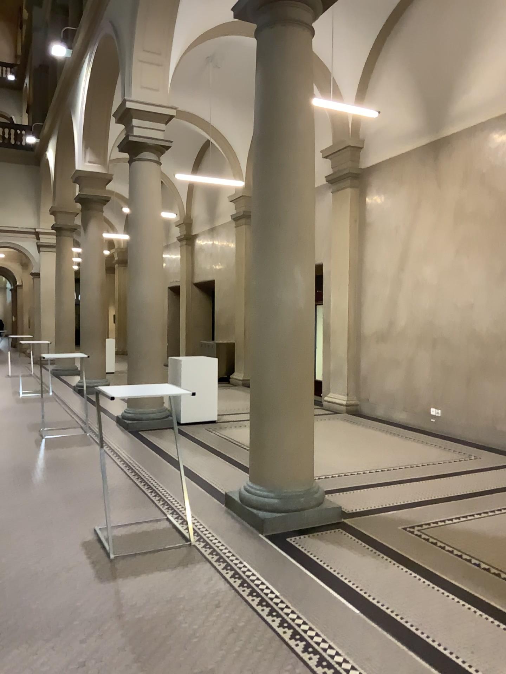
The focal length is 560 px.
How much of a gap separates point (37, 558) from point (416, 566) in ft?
8.24

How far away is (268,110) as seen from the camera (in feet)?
14.6

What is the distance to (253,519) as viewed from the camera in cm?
432

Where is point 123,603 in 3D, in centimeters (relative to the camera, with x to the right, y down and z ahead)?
(-72, 155, 319)

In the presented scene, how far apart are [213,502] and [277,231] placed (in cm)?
235

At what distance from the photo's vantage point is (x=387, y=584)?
11.3 ft

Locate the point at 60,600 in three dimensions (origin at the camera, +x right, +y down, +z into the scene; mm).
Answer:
(-1091, 1544, 3213)

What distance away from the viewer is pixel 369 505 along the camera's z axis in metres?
4.78

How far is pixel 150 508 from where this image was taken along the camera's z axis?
4715mm

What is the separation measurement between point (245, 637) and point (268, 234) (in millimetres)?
2807

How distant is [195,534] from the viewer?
4.20m

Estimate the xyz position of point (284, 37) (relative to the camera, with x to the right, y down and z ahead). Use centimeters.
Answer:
(26, -230, 442)

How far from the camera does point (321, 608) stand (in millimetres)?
3139

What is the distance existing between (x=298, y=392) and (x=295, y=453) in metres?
0.48

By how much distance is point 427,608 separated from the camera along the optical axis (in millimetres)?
3152

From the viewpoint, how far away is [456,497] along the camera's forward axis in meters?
4.91

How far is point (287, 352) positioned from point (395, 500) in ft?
5.52
